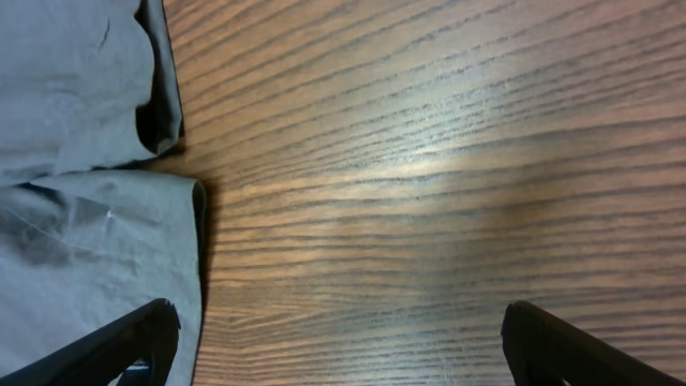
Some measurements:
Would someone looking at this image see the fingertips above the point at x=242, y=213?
no

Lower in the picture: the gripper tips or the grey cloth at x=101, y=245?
the gripper tips

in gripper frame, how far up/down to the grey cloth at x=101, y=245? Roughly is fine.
6 centimetres down

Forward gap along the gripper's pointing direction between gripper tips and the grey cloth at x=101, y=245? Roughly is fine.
12 centimetres

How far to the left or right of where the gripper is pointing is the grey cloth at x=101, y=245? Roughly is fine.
16 centimetres to the left

